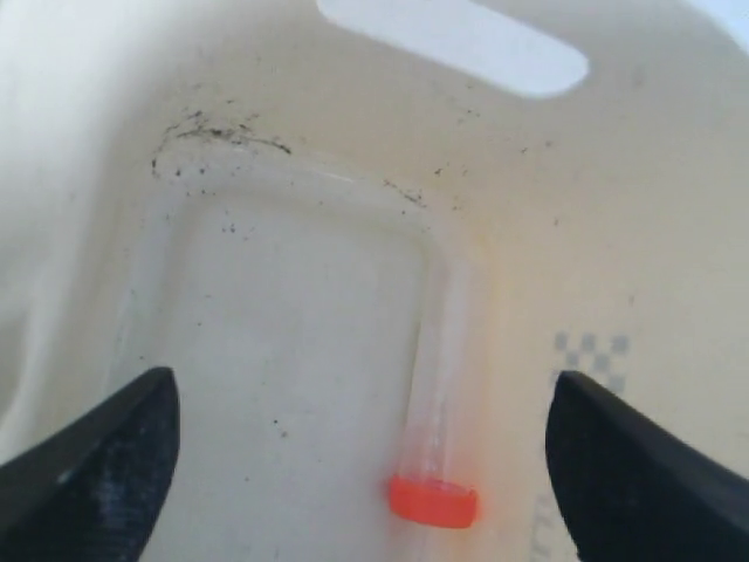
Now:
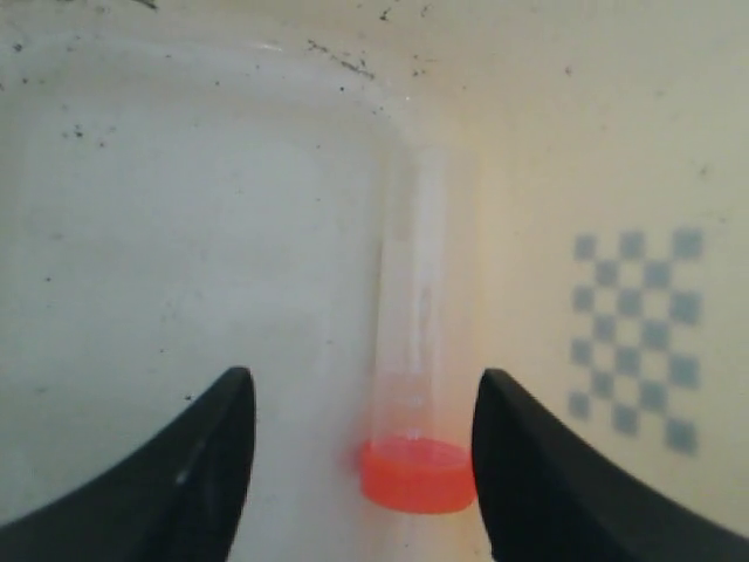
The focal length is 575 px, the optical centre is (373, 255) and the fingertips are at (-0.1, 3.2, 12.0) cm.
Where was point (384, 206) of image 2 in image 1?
[423, 298]
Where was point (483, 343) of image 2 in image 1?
[487, 408]
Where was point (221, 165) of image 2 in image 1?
[317, 258]
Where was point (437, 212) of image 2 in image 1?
[460, 306]
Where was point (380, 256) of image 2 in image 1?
[417, 335]
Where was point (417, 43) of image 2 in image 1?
[457, 190]
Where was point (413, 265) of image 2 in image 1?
[440, 344]
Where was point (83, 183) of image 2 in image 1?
[230, 262]
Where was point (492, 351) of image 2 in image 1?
[493, 411]
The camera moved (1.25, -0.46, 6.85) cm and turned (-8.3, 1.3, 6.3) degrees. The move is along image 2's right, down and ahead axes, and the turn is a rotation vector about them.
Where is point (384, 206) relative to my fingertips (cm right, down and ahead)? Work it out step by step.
In image 1: (423, 298)
Lens distortion: small
Corrected for the turn = (423, 298) rotated by (8.3, -1.3, -6.3) degrees = (410, 210)
Parallax in x = 410 − 384 = 26 px
Pixels from centre = 410 − 373 = 37 px
Depth = (focal length × move right − pixels from centre × move ahead) / parallax = (575 × 1.25 − 37 × 6.85) / 26 = (718.75 − 253.45) / 26 = 465.3 / 26 = 17.9 cm
Right of the camera = (x − centre x) × depth / focal length = (384 − 373) × 17.9 / 575 = 0.3 cm
Down from the camera = (y − centre y) × depth / focal length = (206 − 255) × 17.9 / 575 = -1.5 cm
From the fingertips = (right, down, depth) − fingertips = (0.3, -1.5, 17.9) − (-0.1, 3.2, 12.0) = (0.4, -4.7, 5.9) cm
Between the fingers? no
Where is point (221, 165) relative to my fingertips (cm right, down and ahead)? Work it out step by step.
In image 1: (317, 258)
Lens distortion: small
Corrected for the turn = (317, 258) rotated by (8.3, -1.3, -6.3) degrees = (299, 181)
Parallax in x = 299 − 221 = 78 px
Pixels from centre = 299 − 373 = -74 px
Depth = (focal length × move right − pixels from centre × move ahead) / parallax = (575 × 1.25 − (-74) × 6.85) / 78 = (718.75 − (-506.9)) / 78 = 1225.65 / 78 = 15.7 cm
Right of the camera = (x − centre x) × depth / focal length = (221 − 373) × 15.7 / 575 = -4.2 cm
Down from the camera = (y − centre y) × depth / focal length = (165 − 255) × 15.7 / 575 = -2.5 cm
From the fingertips = (right, down, depth) − fingertips = (-4.2, -2.5, 15.7) − (-0.1, 3.2, 12.0) = (-4.1, -5.7, 3.7) cm
Between the fingers? no
